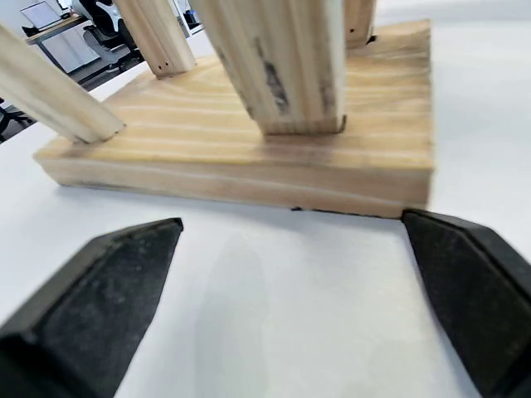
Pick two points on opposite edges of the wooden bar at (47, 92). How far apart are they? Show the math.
Physical size ≈ 3.4 cm
Opposite edges: (30, 115), (63, 73)
Size in the image = √((63 − 30)² + (115 − 73)²) = 53 px
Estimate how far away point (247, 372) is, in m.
0.084
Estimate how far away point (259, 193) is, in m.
0.125
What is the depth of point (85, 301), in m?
0.055
